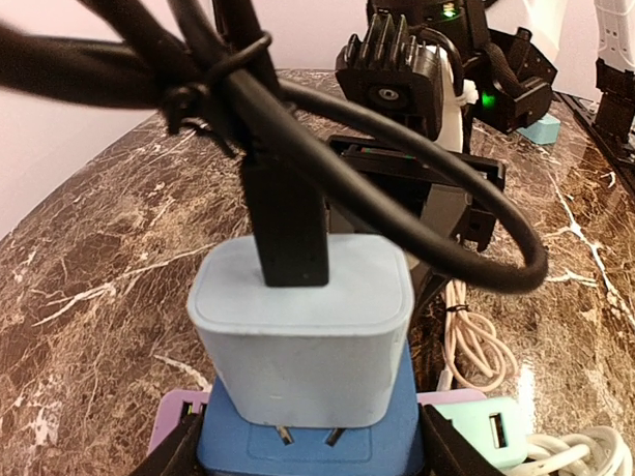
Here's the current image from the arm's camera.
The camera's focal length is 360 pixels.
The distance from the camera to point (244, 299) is 6.4cm.
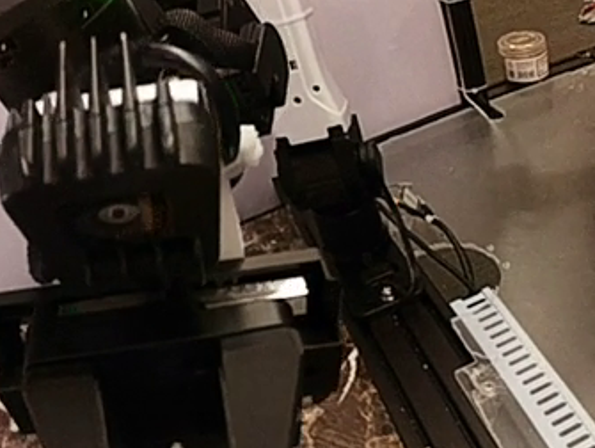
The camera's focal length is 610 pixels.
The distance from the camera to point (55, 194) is 8.9cm.
